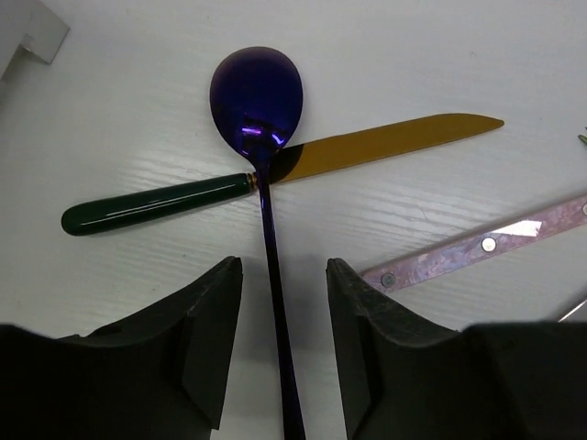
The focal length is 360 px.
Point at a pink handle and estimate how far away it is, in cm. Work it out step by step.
Pixel: (478, 247)
Edges: (474, 236), (482, 259)
Span in the image = √((482 - 474)² + (259 - 236)²) = 24 px
Real span ≈ 1.1 cm
Distance from the camera = focal length · real span / span in the image = 360 · 1.1 / 24 = 16.5 cm
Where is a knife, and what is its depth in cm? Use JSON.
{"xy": [359, 152], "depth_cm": 15.7}
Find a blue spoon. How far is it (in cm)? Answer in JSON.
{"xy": [257, 97], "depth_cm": 14.6}
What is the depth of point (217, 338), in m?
0.111
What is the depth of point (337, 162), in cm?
15.6
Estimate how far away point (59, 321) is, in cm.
15.7
